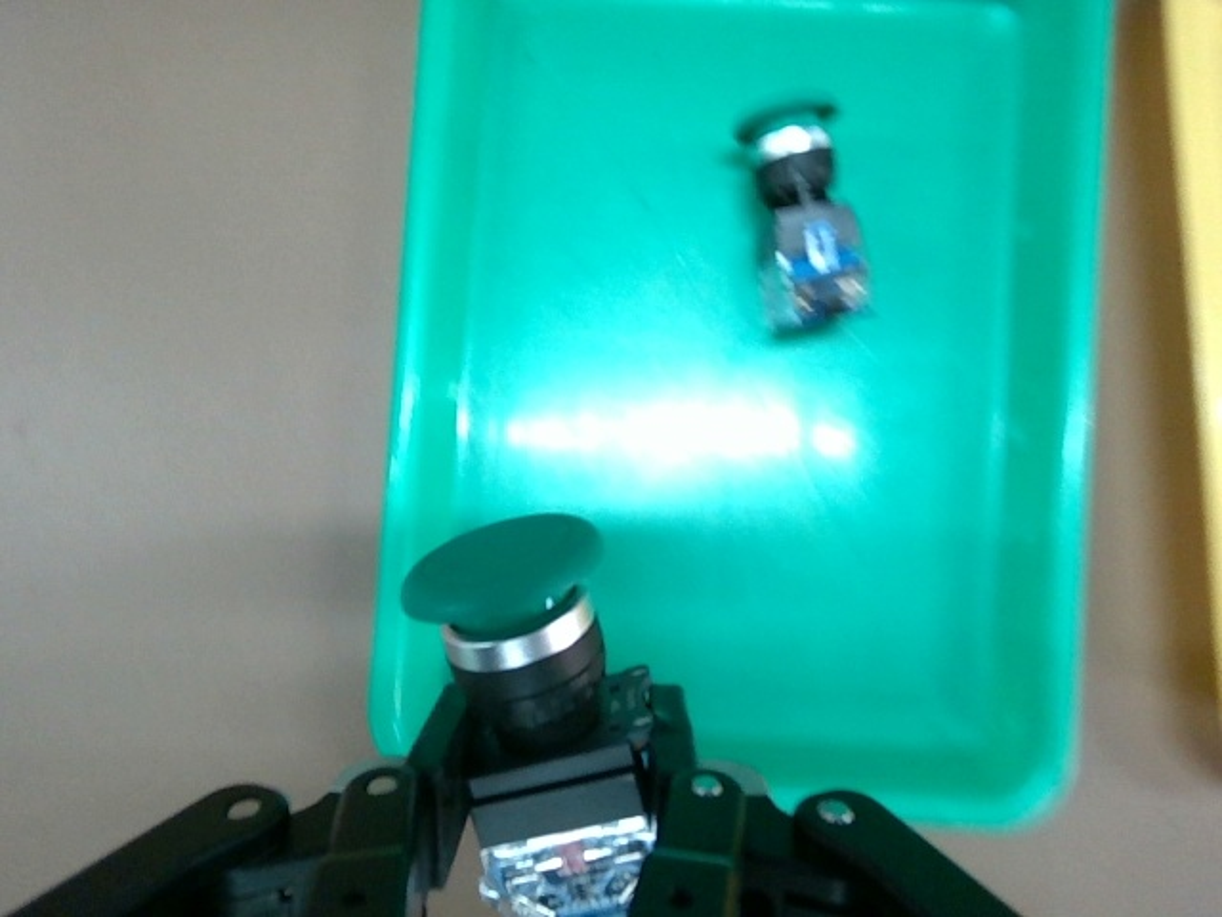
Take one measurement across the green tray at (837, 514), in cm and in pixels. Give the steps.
Physical size ≈ 24.9 cm
Opposite edges: (396, 383), (1088, 414)
Size in the image = √((1088 - 396)² + (414 - 383)²) = 693 px
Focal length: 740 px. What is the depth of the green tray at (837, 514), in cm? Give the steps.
Depth = focal length × physical size / size in the image = 740 × 24.9 / 693 = 26.6 cm
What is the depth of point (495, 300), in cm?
28.9
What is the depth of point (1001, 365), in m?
0.287
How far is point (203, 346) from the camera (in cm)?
28.9
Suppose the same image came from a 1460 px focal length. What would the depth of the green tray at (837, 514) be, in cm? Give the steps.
Depth = focal length × physical size / size in the image = 1460 × 24.9 / 693 = 52.5 cm
